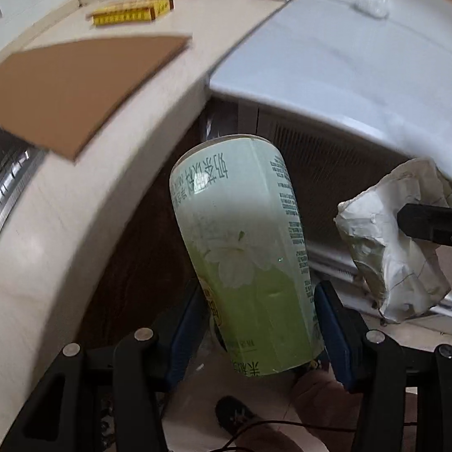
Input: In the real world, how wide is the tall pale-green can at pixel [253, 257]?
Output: Roughly 4.4cm.
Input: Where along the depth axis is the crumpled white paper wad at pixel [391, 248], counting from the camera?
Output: Roughly 10.3cm.
